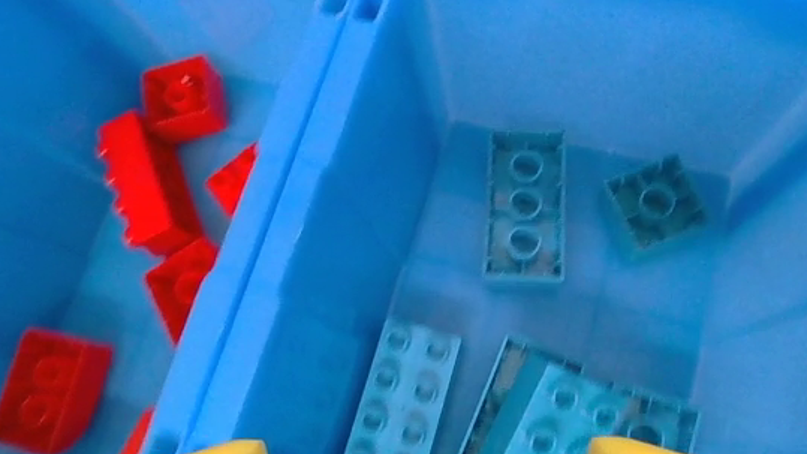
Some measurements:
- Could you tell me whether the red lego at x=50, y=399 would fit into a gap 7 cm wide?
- Yes.
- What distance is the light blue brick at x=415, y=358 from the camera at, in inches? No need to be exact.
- Approximately 9 in.
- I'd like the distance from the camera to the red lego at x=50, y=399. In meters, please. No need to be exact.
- Approximately 0.25 m.
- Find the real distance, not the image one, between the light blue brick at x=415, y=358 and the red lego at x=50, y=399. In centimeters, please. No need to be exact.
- Approximately 16 cm.
